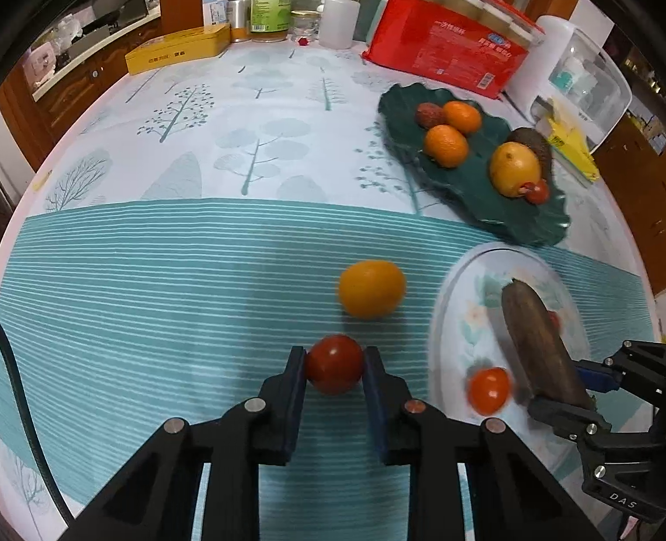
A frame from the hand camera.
Would you say the desk at (157, 298) or the small tomato at (334, 364) is farther from the camera?
the desk

Estimate how far from the lens the spot at pixel (340, 243) is.
approx. 17.0 cm

what depth is the loose orange fruit at (372, 289) at
approx. 12.8 cm

the camera and the spot at pixel (180, 287) less than 6 cm apart?
no

I'd like the distance from the camera to the spot at pixel (358, 305).
approx. 13.0 cm

Quick one: depth of the spot at pixel (288, 380)?
approx. 9.1 cm

